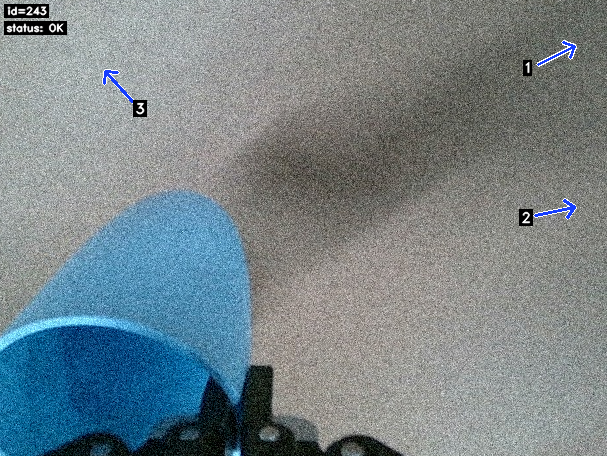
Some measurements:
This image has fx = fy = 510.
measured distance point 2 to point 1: 10.5 cm
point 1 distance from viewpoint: 30.3 cm
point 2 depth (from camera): 34.6 cm
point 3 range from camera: 30.8 cm
